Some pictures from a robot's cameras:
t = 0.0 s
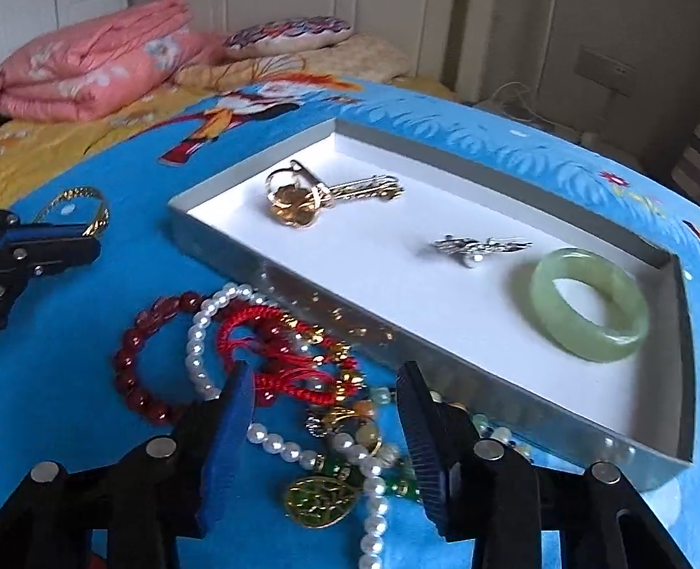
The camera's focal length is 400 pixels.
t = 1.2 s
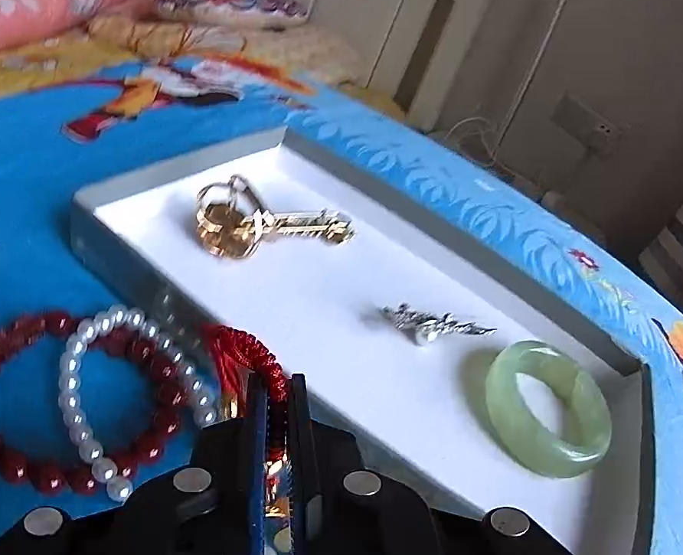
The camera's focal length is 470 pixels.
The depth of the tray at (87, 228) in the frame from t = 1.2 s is one hundred seventy-five millimetres.
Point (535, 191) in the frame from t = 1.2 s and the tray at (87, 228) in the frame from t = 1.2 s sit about one thousand thirty-eight millimetres from each other.
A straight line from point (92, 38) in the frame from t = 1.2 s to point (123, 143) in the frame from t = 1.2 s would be nine hundred eleven millimetres long.
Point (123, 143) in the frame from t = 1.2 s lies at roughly two hundred eighty-two millimetres from the camera.
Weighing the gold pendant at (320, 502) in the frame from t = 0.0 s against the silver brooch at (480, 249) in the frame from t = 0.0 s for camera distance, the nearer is the gold pendant.
